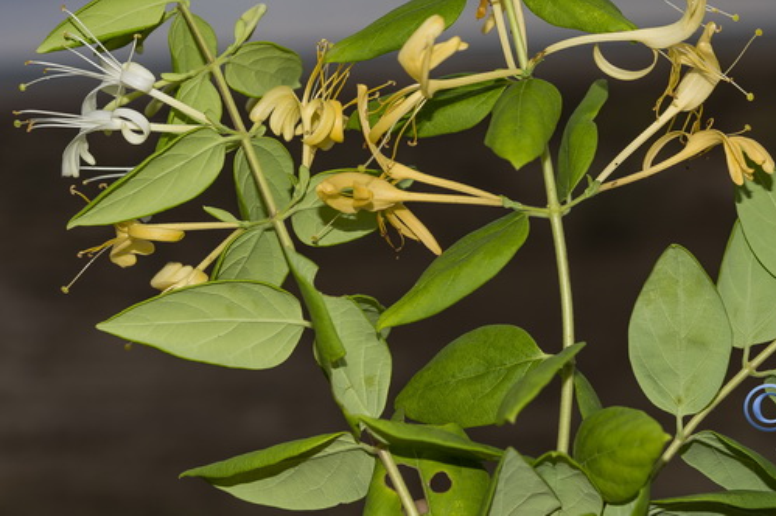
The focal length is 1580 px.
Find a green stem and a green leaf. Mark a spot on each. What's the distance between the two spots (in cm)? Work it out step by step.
Green stem: pixel (557, 232), depth ≈ 35.9 cm
Green leaf: pixel (216, 324), depth ≈ 36.1 cm
Offset in the image plane ≈ 8.0 cm
Depth offset = 36.1 - 35.9 = 0.2 cm
Total distance = sqrt(offset in the image plane^2 + depth offset^2) = sqrt(8.0^2 + 0.2^2) = 8.0 cm
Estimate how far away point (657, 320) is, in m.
0.373
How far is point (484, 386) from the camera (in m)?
0.358
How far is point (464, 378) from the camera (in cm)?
35.9
